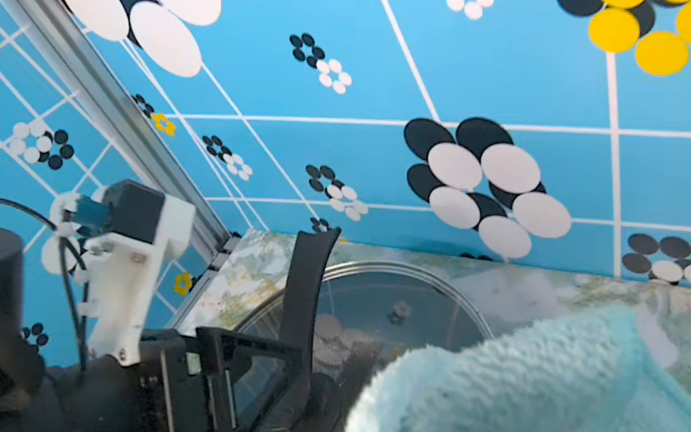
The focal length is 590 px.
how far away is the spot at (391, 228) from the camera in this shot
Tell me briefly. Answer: 684 mm or so.
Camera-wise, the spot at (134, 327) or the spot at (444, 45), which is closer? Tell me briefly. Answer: The spot at (134, 327) is closer to the camera.
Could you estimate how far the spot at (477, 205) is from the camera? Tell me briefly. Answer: Somewhere near 592 mm.
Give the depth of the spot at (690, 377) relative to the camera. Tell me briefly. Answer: Roughly 482 mm.
